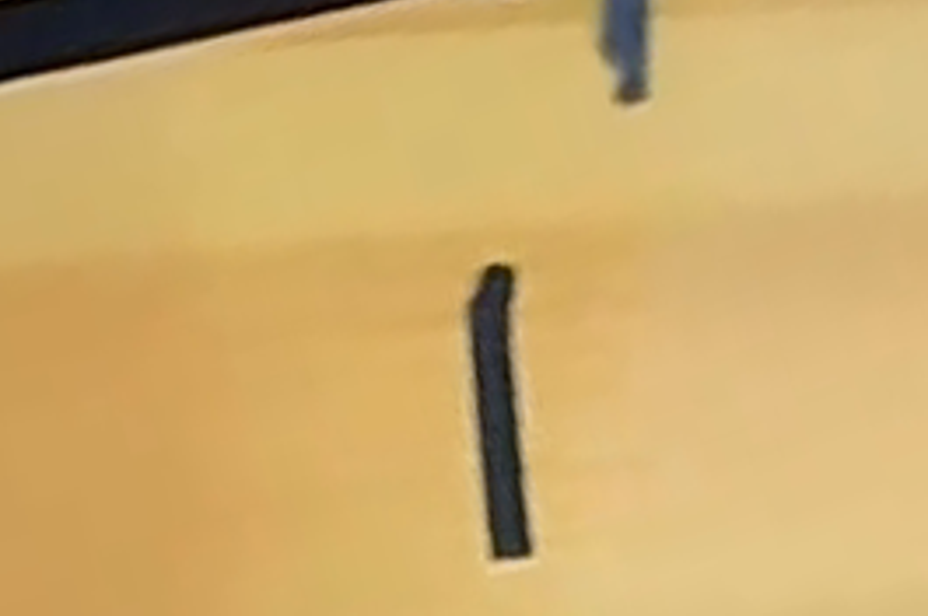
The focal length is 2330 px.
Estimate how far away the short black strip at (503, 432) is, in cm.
44.6
